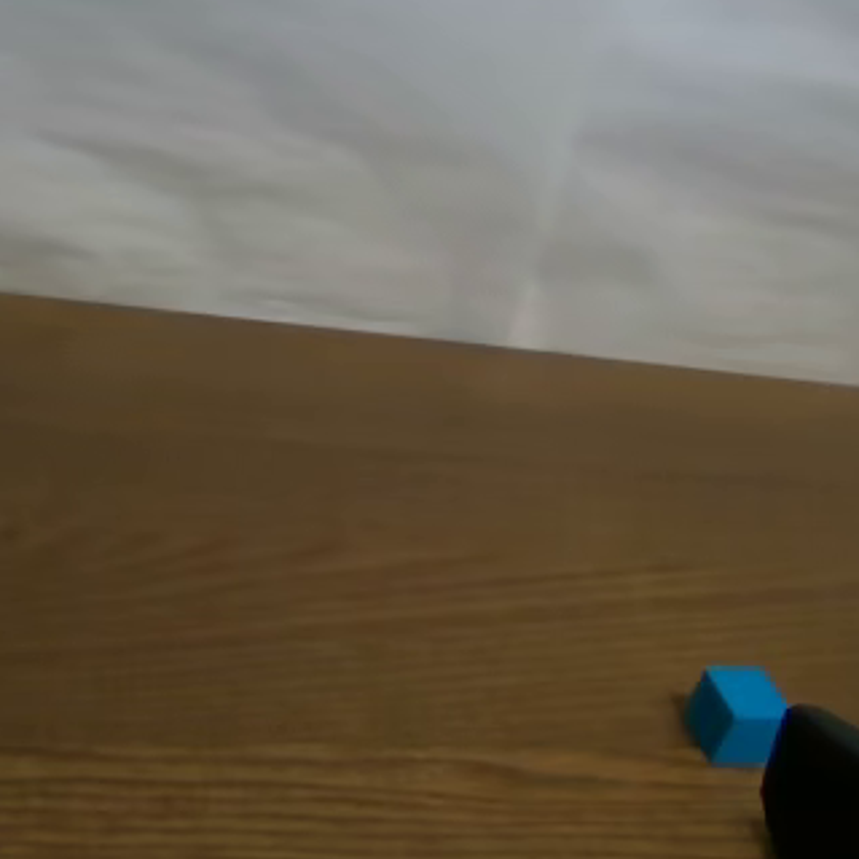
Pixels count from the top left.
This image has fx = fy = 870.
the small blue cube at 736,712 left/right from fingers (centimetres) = 14.1 to the right
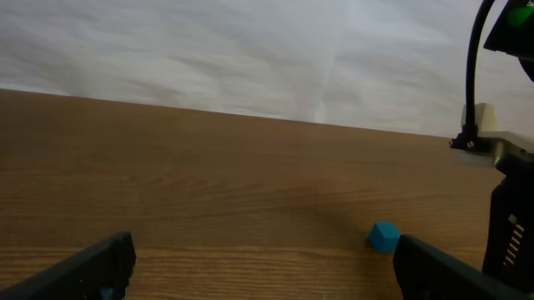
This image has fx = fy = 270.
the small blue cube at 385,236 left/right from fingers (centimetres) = 14.1 to the right
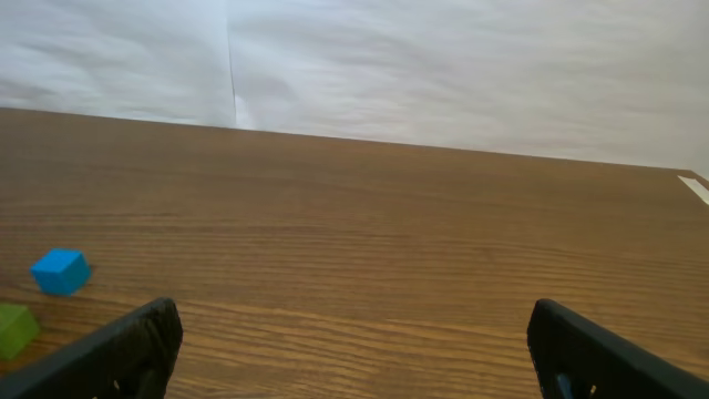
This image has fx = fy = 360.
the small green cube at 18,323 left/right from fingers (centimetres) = 23.9 to the left
